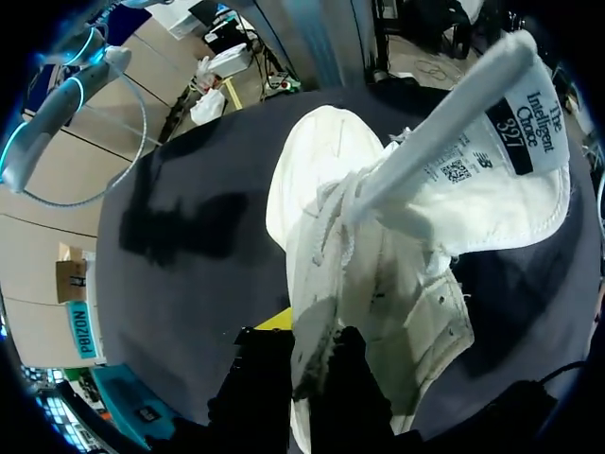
How far do you reckon the surface at (216, 95) is from the surface at (235, 218) in centimeters? Round it. About 174 centimeters apart.
Which sits closer to the camera, the surface at (160, 88) or the surface at (440, 93), in this frame? It's the surface at (440, 93).
Tell me how much more distant the surface at (216, 95) is than the surface at (161, 373). In centimeters, please. Round it. 108 centimeters, approximately.
From where this photo was taken, how far away is the surface at (235, 218) in centimeters? Round it. That's 26 centimeters.
Say the depth of the surface at (264, 195). In centimeters, please. Round it. Somewhere near 25 centimeters.
camera to the surface at (433, 99) distance pls
In centimeters, please. Round it. Roughly 19 centimeters.
